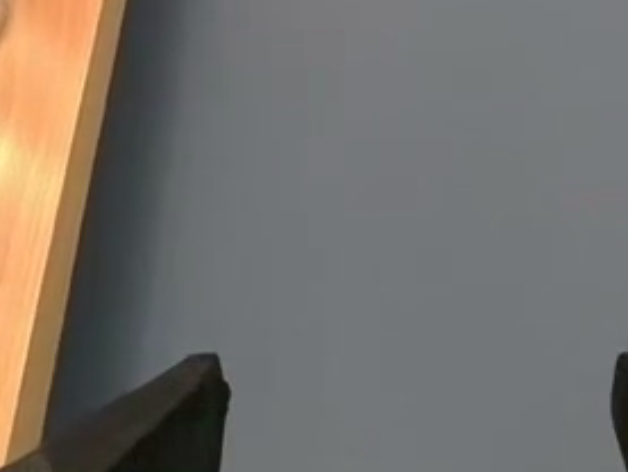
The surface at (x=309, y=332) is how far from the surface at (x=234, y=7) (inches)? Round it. My estimate is 7 inches.
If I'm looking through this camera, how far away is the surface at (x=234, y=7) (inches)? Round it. It's roughly 13 inches from the lens.
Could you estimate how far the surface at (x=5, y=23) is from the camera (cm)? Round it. Around 32 centimetres.
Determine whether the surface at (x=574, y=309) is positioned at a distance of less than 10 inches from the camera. yes
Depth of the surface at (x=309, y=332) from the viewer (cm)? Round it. Looks like 24 centimetres.
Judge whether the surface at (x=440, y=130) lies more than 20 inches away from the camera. no
